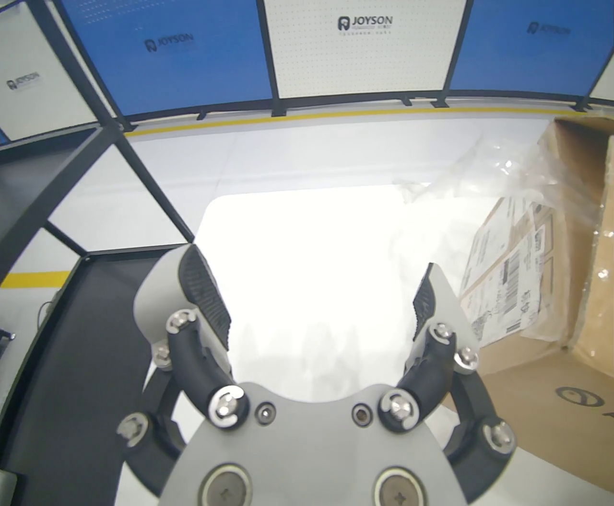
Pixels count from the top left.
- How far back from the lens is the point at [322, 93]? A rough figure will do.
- That's 201 cm.
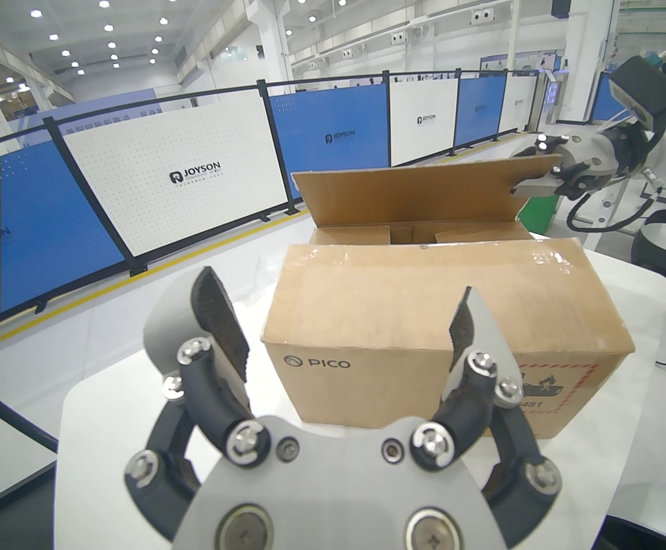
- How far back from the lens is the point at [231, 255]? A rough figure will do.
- That's 211 cm.
